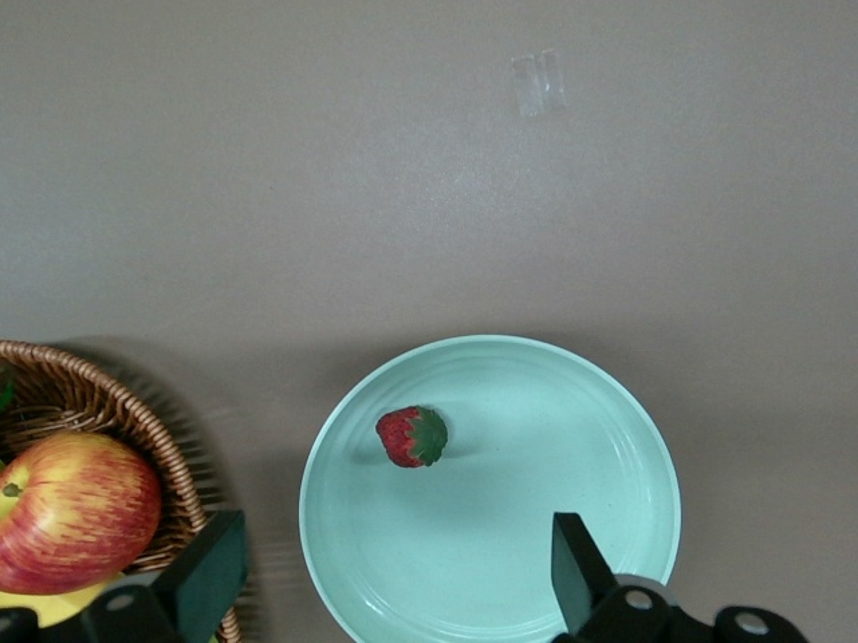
Operator: For alignment with the red-yellow apple seen at 74,509, would you move the gripper left or right?
Robot: left
Operator: Looking at this photo, what's the depth of the red-yellow apple seen at 74,509 (m)? Number only.
Robot: 0.228
